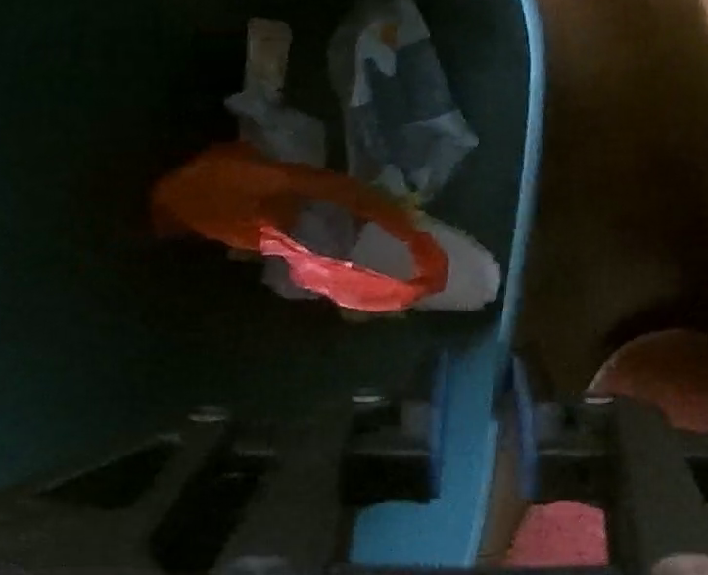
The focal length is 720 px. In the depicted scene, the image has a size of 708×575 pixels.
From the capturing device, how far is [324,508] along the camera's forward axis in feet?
0.231

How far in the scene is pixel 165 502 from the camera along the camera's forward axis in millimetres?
71

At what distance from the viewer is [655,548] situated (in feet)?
0.188

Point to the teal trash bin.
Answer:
(3, 115)

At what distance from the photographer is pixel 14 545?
0.061 m

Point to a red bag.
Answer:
(317, 233)
